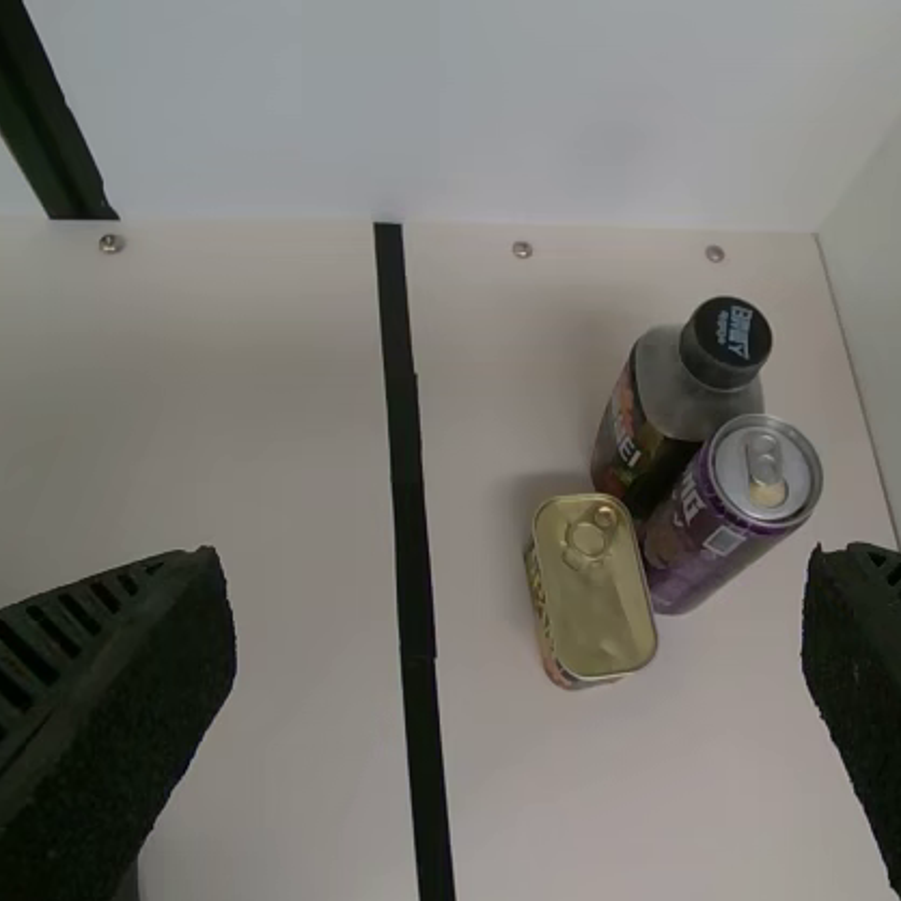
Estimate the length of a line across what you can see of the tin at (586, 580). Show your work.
True size ≈ 10.2 cm
Edges: (571, 496), (605, 682)
Apparent size = √((605 - 571)² + (682 - 496)²) = 189 px
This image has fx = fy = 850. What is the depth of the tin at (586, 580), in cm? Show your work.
Distance from the camera = focal length × true size / apparent size = 850 × 10.2 / 189 = 45.9 cm
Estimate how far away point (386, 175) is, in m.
0.523
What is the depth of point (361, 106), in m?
0.470
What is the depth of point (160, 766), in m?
0.093
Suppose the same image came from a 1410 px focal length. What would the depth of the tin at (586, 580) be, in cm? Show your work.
Distance from the camera = focal length × true size / apparent size = 1410 × 10.2 / 189 = 76.1 cm
